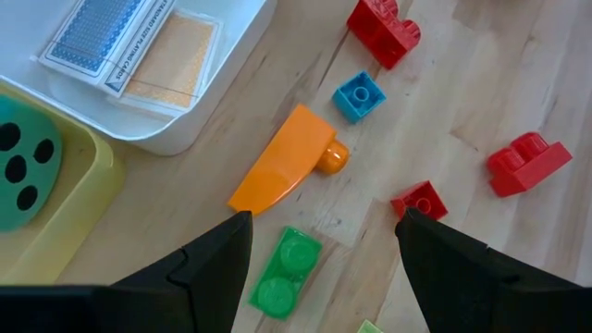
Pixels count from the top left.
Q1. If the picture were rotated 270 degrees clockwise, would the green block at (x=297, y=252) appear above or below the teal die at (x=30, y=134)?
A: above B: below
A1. A

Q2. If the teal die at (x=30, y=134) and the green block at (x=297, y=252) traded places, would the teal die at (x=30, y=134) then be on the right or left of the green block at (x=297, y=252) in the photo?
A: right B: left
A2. A

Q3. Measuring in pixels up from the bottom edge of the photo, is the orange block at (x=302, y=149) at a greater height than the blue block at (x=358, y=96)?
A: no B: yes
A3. A

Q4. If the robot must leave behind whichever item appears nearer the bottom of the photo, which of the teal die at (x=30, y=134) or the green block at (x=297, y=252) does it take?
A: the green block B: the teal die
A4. B

